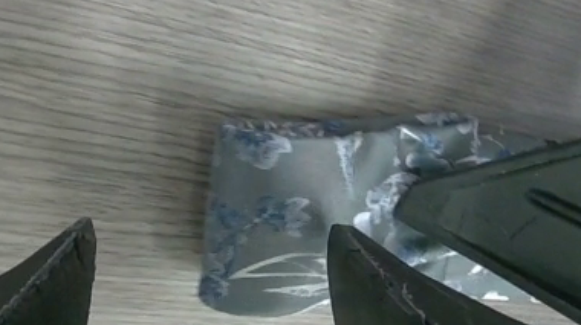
[request] Project the fingertip-to-fabric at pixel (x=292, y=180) vector onto the approach axis: how long is it? Tell me briefly.
[reply] Around 0.018 meters forward.
[request] What lateral offset do the fingertips have to make up to be aligned with the fabric? Tell me briefly.
[reply] Should be 0.020 meters right.
